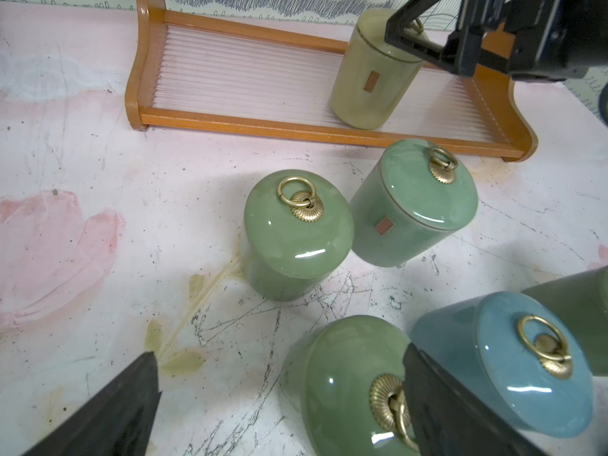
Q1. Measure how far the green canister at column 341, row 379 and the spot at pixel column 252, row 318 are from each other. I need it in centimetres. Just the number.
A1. 10.0

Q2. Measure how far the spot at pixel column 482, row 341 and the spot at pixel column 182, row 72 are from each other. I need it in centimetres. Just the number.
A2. 37.5

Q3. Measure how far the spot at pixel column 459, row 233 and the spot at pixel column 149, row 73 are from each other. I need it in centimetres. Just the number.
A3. 37.5

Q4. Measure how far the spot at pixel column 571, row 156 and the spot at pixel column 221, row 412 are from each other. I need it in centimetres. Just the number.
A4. 59.0

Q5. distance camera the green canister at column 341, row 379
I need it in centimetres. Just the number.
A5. 12.7

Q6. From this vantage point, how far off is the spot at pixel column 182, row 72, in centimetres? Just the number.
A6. 29.7

